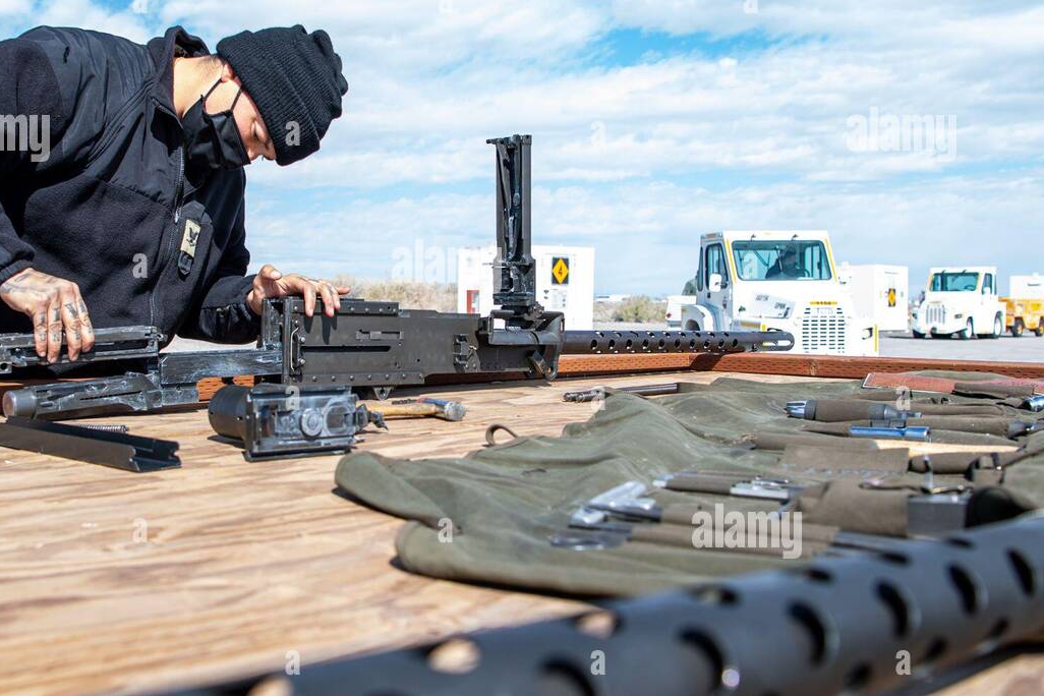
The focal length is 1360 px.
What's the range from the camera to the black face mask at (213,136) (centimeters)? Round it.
256
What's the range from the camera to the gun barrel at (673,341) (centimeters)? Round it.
324
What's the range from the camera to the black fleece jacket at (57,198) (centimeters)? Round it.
240
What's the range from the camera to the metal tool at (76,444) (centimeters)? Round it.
185
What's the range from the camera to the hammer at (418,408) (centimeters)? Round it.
233
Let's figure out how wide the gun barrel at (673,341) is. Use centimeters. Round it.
5
